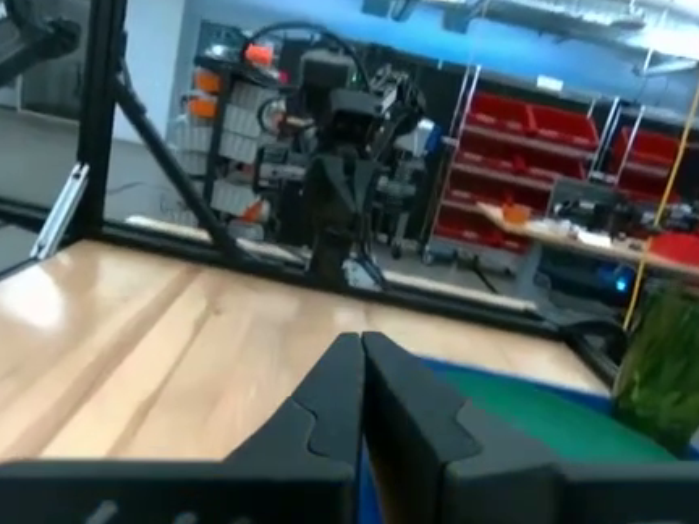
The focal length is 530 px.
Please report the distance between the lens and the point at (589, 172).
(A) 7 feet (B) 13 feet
(B) 13 feet

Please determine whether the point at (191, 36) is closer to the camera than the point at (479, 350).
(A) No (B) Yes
(A) No

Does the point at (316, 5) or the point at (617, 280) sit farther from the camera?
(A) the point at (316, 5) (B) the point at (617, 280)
(A) the point at (316, 5)

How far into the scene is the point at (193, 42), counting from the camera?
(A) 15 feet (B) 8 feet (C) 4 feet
(A) 15 feet

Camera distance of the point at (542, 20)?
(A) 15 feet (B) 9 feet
(A) 15 feet

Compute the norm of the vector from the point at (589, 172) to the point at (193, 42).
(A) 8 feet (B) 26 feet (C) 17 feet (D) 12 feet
(D) 12 feet

